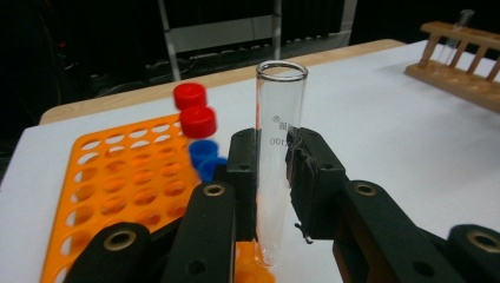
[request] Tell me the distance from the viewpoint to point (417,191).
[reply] 25.2 centimeters
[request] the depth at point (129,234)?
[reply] 5.9 centimeters
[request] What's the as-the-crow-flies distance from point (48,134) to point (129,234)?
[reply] 36.9 centimeters
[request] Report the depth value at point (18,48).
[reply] 103.6 centimeters
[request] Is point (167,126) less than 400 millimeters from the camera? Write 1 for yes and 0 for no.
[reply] 1
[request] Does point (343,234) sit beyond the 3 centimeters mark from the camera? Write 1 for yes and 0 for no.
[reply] 1
